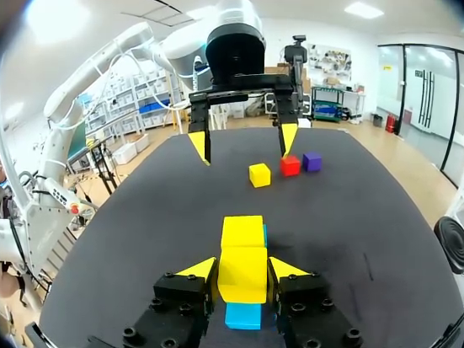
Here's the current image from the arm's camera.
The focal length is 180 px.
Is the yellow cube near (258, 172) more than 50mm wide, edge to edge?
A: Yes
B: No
B
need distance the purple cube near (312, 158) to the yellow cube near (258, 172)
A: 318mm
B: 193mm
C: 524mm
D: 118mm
D
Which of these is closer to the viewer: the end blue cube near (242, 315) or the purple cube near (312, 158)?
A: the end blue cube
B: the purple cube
A
